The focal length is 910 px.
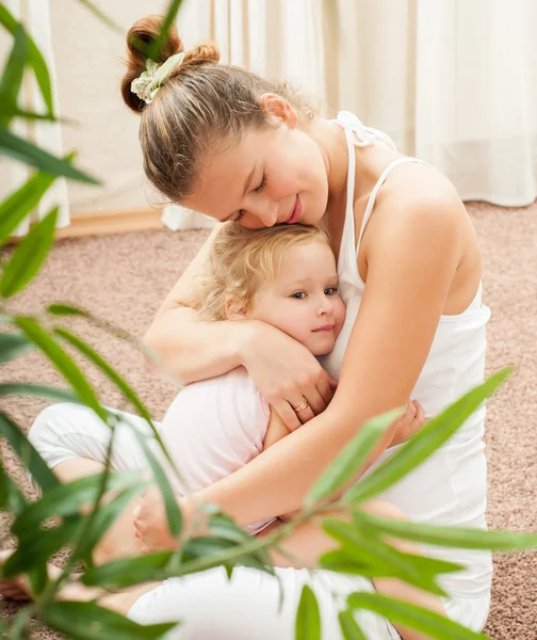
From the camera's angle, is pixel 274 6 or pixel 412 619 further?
pixel 274 6

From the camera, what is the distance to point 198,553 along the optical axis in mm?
530

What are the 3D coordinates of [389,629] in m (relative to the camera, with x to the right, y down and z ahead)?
(0.17, 0.43, 1.25)

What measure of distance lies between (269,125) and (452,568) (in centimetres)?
95

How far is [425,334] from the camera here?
121 cm

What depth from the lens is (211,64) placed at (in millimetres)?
1366

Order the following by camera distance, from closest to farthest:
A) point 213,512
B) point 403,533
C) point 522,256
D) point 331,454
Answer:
point 403,533, point 213,512, point 331,454, point 522,256

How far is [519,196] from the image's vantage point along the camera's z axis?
3205 mm

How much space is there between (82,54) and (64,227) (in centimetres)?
59

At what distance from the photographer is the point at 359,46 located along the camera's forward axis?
3.24 meters

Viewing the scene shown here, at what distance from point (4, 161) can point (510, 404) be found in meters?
1.74

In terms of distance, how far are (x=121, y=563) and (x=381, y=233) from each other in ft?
2.79

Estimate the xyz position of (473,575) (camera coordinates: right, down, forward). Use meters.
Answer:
(0.31, 0.39, 1.37)

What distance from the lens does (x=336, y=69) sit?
129 inches

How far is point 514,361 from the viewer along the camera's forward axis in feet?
7.42

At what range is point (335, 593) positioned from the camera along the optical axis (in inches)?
18.2

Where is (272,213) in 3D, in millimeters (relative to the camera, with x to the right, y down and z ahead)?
(5, -154, 1317)

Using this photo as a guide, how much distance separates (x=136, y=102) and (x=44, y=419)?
1.95ft

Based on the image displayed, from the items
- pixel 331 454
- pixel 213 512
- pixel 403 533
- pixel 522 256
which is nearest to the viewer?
pixel 403 533

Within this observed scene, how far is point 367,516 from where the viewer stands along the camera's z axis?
0.44 m

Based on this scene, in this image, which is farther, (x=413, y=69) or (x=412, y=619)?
(x=413, y=69)

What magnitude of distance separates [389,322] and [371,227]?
17 cm

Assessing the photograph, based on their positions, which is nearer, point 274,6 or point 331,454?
point 331,454
